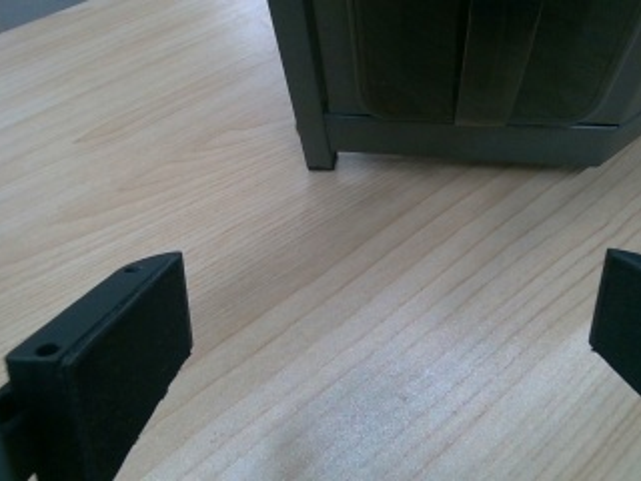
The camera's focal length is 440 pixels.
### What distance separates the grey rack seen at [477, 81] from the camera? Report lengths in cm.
I'd say 11.1cm.

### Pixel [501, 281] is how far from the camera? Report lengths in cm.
Somewhere near 14.7cm.

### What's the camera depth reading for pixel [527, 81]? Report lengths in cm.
Approximately 13.0cm.

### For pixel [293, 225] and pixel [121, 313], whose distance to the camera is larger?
Pixel [293, 225] sits farther back.

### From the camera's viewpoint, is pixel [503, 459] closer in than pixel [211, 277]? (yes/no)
yes

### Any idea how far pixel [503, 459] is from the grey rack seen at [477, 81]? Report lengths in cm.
About 10.1cm, straight-line.

